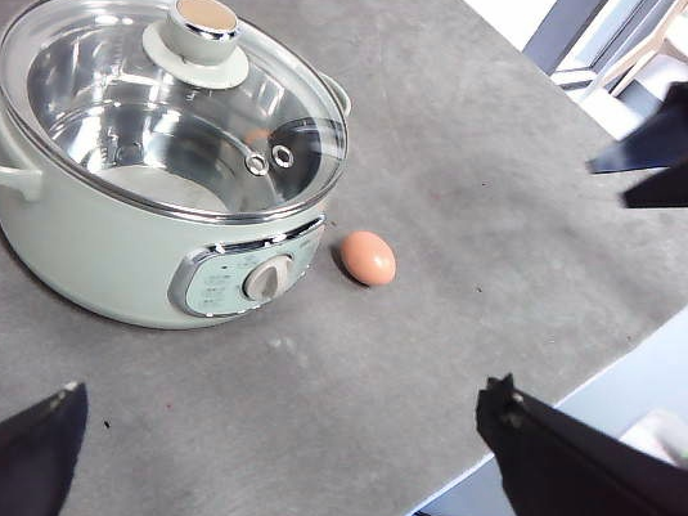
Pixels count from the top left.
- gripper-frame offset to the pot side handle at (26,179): Left by 14.9 cm, then up by 0.9 cm, then forward by 22.1 cm.
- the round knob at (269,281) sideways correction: Left by 1.1 cm.
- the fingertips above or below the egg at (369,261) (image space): Below.
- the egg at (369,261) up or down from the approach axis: Down.
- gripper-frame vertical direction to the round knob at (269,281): Down.
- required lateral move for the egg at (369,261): Right.
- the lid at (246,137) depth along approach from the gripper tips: 39.4 cm.
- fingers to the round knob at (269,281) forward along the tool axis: 25.3 cm.
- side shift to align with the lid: Left by 3.4 cm.
